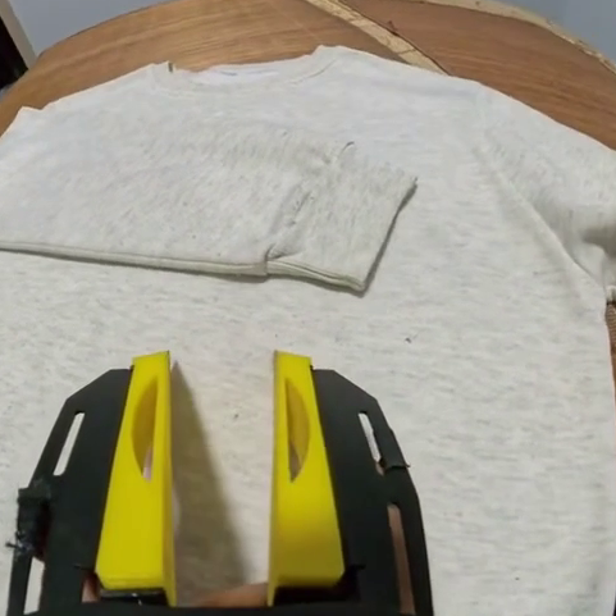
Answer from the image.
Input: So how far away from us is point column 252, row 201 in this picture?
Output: That's 27.4 cm.
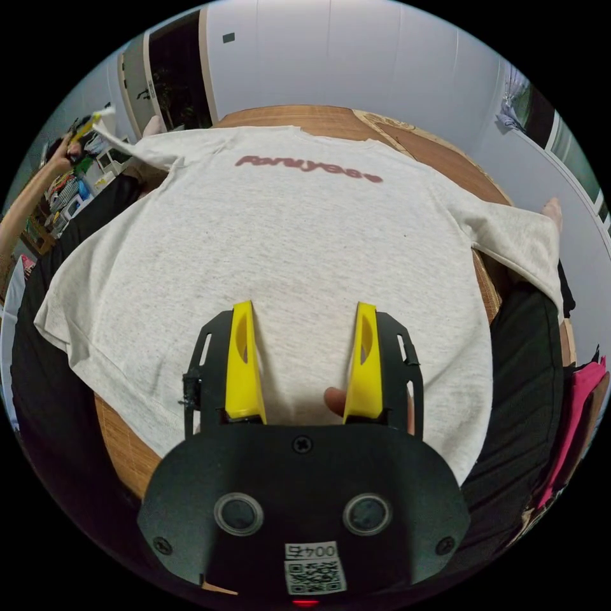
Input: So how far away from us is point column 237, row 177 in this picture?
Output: That's 30.1 cm.
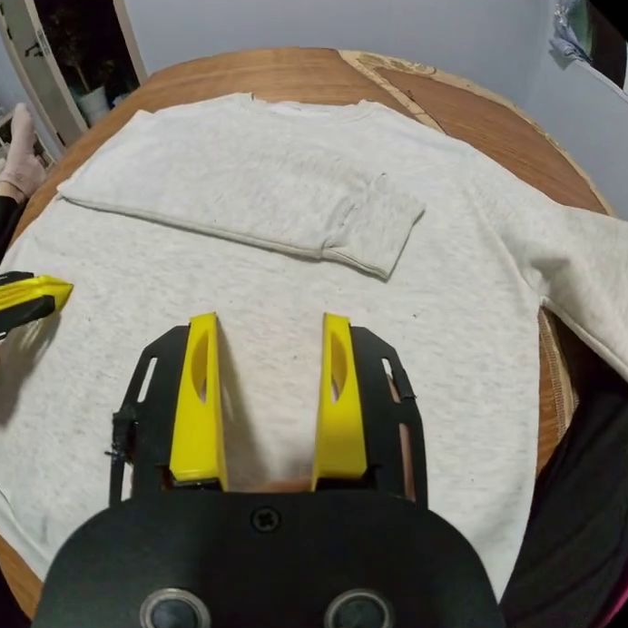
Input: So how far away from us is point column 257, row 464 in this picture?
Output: That's 15.5 cm.
